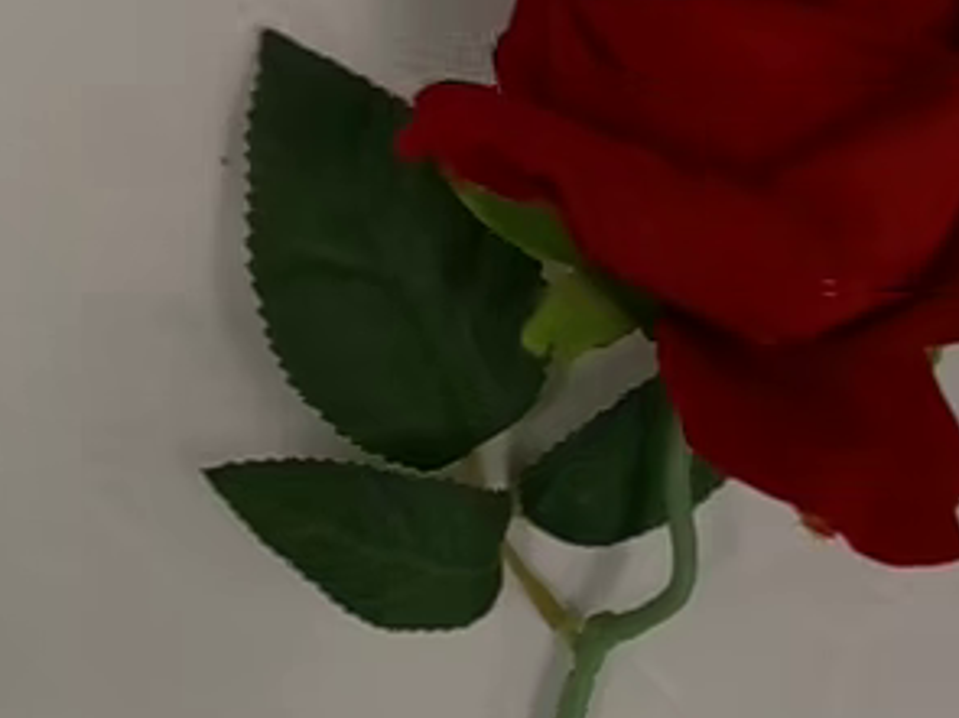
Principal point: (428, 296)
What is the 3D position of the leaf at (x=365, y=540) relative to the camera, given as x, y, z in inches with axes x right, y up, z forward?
(-0.4, -1.6, 8.4)
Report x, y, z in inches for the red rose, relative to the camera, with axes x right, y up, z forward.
(1.8, 0.9, 5.9)
